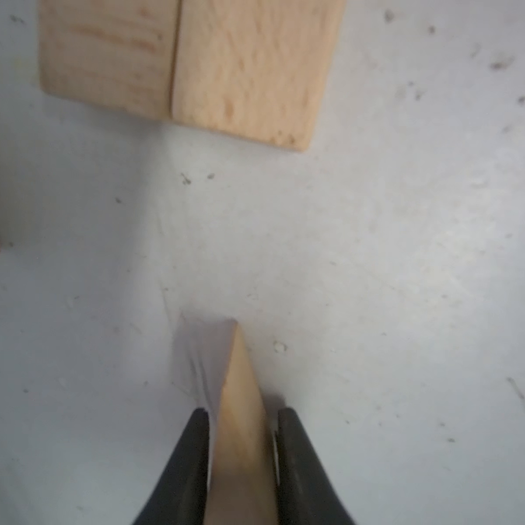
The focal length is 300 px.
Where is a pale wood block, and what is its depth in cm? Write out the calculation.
Position in the image: (253, 50)
Edge pixels: (177, 47), (326, 76)
Apparent size = sqrt((326 - 177)**2 + (76 - 47)**2) = 152 px
Physical size ~ 2.9 cm
Depth = focal length * physical size / apparent size = 300 * 2.9 / 152 = 5.7 cm
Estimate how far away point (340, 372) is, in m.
0.088
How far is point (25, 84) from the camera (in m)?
0.077
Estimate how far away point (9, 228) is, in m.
0.092
